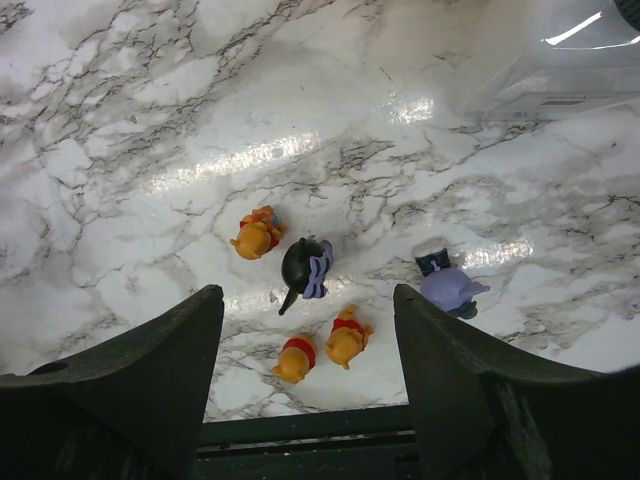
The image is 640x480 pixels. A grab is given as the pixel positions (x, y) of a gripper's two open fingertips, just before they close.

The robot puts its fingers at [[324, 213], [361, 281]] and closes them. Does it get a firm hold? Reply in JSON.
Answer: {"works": false, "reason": "slips"}

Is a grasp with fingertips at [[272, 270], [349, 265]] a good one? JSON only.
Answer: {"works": true}

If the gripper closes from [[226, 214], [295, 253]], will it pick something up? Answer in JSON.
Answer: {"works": false, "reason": "blocked"}

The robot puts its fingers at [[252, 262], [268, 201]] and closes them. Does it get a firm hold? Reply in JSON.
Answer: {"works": true}

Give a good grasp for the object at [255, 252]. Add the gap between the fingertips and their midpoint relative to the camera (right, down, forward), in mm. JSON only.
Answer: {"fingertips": [[229, 251], [294, 215]], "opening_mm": 60, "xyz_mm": [-46, -6, 293]}

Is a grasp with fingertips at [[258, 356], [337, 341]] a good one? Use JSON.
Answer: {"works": false, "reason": "blocked"}

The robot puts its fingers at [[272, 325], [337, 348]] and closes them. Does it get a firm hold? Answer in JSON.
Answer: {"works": false, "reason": "slips"}

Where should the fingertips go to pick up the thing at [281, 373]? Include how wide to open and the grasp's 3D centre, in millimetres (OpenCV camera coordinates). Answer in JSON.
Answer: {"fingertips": [[273, 339], [327, 367]], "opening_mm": 48, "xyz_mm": [-18, 88, 311]}

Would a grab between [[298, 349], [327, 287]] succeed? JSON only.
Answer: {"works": false, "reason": "misses"}

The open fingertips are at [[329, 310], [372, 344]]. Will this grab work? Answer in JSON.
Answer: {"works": true}

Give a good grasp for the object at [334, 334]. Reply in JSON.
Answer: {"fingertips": [[318, 323], [378, 341]]}

